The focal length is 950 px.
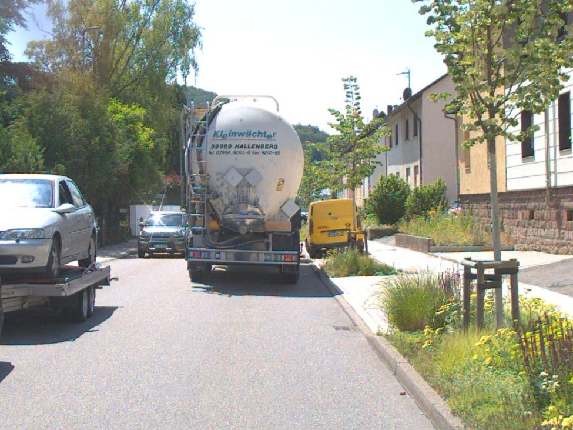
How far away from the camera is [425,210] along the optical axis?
39296 millimetres

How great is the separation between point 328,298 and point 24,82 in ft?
94.0

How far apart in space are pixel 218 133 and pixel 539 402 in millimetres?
13173

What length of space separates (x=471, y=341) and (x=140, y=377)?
10.1 feet

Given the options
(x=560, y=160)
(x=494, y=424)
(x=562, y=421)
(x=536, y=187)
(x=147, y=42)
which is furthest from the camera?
(x=147, y=42)

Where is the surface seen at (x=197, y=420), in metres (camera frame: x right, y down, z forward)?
(-0.68, 1.49, 7.20)

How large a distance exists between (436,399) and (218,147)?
12.0m

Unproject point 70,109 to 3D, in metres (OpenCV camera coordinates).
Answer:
(-7.99, -3.73, 34.74)

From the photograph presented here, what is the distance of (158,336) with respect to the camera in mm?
11878

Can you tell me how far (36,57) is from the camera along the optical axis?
171 feet

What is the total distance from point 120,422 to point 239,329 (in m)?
5.99

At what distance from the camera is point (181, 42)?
51539 millimetres

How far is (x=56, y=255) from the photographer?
1216 centimetres

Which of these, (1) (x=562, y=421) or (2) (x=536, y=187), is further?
(2) (x=536, y=187)

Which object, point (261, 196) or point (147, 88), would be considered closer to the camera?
point (261, 196)

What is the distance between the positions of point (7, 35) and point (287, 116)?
22.3 meters

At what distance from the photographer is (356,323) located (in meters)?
13.8

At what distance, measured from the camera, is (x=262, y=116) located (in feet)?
63.5

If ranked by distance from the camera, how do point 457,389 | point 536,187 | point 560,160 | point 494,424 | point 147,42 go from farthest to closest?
point 147,42 → point 536,187 → point 560,160 → point 457,389 → point 494,424

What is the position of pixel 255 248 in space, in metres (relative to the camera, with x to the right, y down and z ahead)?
(-0.65, 0.66, 19.64)

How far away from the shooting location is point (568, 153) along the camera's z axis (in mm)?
25511

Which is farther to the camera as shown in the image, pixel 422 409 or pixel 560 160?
pixel 560 160

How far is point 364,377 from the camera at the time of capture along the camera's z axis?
9.30 m
